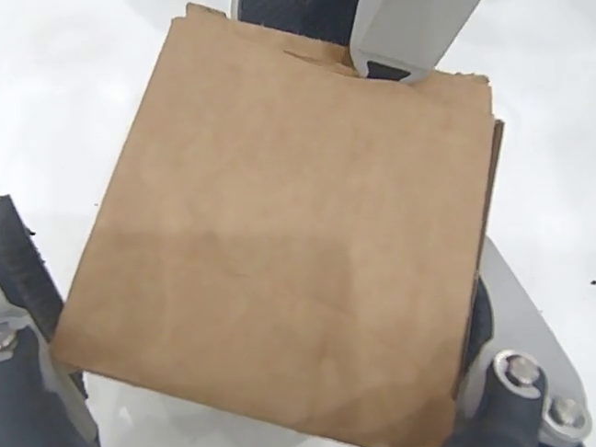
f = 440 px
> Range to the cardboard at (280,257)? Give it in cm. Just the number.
8.9
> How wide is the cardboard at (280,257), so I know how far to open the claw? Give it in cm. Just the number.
8.0
